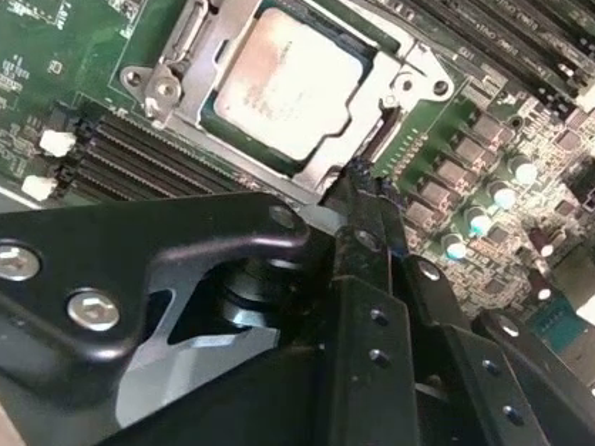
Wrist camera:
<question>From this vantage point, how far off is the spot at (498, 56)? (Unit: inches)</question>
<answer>About 7.5 inches.</answer>
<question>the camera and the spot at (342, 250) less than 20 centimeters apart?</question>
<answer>Yep</answer>
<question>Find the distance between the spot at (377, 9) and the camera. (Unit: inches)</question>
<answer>It's roughly 7.4 inches from the lens.</answer>
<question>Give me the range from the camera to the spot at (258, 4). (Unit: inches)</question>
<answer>It's roughly 7.2 inches from the lens.</answer>
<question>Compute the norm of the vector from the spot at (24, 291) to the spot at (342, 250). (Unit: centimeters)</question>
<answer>Around 6.1 centimeters, point to point.</answer>
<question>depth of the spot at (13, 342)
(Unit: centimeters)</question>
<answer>It's about 6.6 centimeters away.</answer>
